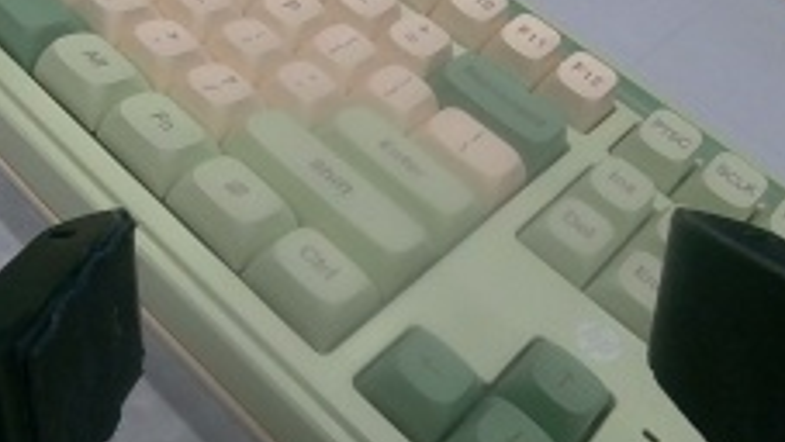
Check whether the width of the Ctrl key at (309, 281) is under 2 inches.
Yes.
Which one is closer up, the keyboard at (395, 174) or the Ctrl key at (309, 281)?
The Ctrl key.
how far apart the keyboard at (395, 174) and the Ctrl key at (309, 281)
3.7 centimeters.
